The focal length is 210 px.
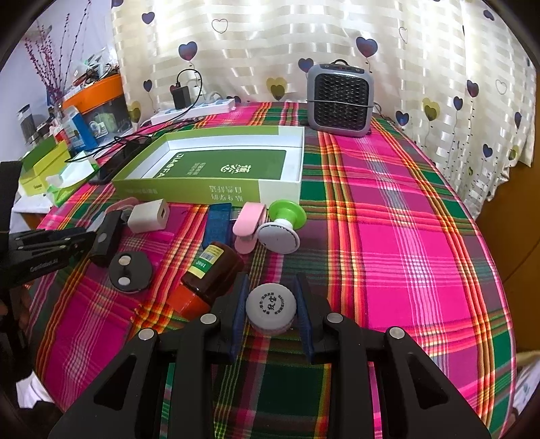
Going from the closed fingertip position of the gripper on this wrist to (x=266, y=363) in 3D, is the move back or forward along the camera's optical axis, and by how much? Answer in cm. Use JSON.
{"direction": "back", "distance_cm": 2.0}

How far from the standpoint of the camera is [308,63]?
1.412ft

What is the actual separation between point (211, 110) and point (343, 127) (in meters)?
0.35

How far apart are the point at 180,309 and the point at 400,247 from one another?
0.19 metres

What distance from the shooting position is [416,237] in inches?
6.68

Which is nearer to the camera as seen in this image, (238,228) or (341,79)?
(238,228)

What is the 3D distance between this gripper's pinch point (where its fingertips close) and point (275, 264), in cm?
3.4

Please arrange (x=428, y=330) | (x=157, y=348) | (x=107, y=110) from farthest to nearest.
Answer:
(x=107, y=110) → (x=428, y=330) → (x=157, y=348)

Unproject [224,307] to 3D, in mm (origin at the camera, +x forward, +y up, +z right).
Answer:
(84, -35, -19)

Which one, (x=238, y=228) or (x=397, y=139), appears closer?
(x=238, y=228)

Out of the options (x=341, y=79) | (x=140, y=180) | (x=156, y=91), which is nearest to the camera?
(x=140, y=180)

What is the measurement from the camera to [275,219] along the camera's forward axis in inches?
6.54

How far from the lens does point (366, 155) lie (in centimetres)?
28.3

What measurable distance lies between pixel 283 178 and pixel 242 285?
0.537ft

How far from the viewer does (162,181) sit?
7.84 inches

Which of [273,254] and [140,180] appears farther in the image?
[140,180]

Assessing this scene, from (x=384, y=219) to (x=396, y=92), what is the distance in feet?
1.59

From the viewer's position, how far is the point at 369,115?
291 mm

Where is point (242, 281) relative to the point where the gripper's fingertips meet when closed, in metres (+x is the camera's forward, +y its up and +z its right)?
(-0.023, 0.008, -0.015)

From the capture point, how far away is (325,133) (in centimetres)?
33.5

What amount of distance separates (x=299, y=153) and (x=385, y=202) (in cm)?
14.0

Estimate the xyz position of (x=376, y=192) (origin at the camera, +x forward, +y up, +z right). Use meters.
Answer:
(0.218, 0.040, 0.126)

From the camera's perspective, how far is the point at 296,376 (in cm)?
10.2

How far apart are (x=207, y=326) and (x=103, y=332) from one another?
133 mm

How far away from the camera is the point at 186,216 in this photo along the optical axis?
207 millimetres

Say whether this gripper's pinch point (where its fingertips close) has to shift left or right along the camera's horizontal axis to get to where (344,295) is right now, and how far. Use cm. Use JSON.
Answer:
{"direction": "right", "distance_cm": 5.4}

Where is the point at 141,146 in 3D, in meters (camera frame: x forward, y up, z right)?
(0.352, 0.168, -0.264)
